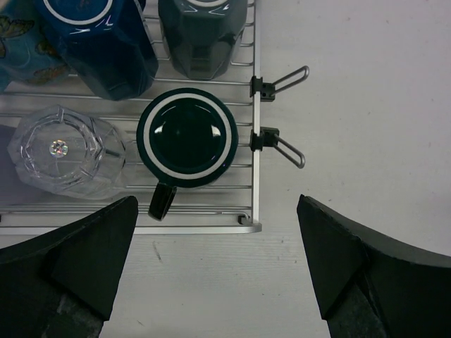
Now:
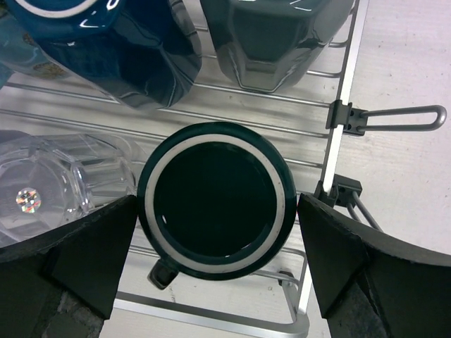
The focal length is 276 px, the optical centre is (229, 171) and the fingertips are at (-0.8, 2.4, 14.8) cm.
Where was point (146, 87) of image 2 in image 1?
[127, 75]
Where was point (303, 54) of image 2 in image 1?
[225, 48]
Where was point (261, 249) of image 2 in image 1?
[221, 158]
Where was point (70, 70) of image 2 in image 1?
[82, 62]
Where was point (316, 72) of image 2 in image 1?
[238, 65]
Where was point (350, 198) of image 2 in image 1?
[273, 139]
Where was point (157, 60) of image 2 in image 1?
[135, 55]
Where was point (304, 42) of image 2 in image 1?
[225, 36]
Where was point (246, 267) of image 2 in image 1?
[213, 172]
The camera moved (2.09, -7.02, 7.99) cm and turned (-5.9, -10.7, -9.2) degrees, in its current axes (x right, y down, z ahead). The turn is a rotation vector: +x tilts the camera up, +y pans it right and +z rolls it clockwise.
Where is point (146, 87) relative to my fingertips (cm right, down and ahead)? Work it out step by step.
Same point in image 1: (127, 75)
Lens distortion: small
Without the rotation = (127, 75) rotated by (5.9, 10.7, 9.2) degrees = (198, 36)
Disparity in x = 198 - 146 = 52 px
Pixels from centre = 198 - 229 = -31 px
Depth = (focal length * move right - pixels from centre * move ahead) / disparity = (276 * 2.09 - (-31) * 7.99) / 52 = (576.84 - (-247.69)) / 52 = 824.53 / 52 = 15.9 cm
Right of the camera = (x - centre x) * depth / focal length = (146 - 229) * 15.9 / 276 = -4.8 cm
Down from the camera = (y - centre y) * depth / focal length = (87 - 171) * 15.9 / 276 = -4.8 cm
From the fingertips = (right, down, depth) - fingertips = (-4.8, -4.8, 15.9) - (-0.8, 2.4, 14.8) = (-4.0, -7.2, 1.1) cm
Between the fingers? no
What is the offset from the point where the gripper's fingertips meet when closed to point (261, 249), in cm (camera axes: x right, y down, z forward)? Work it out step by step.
Same point in image 1: (221, 158)
Lens distortion: small
Without the rotation = (221, 158) rotated by (5.9, 10.7, 9.2) degrees = (277, 132)
Disparity in y = 132 - 249 = -117 px
Pixels from centre = 132 - 171 = -39 px
Depth = (focal length * move down - pixels from centre * move ahead) / disparity = (276 * (-7.02) - (-39) * 7.99) / (-117) = (-1937.52 - (-311.61)) / (-117) = -1625.91 / (-117) = 13.9 cm
Right of the camera = (x - centre x) * depth / focal length = (261 - 229) * 13.9 / 276 = 1.6 cm
Down from the camera = (y - centre y) * depth / focal length = (249 - 171) * 13.9 / 276 = 3.9 cm
From the fingertips = (right, down, depth) - fingertips = (1.6, 3.9, 13.9) - (-0.8, 2.4, 14.8) = (2.4, 1.5, -0.9) cm
Between the fingers? maybe
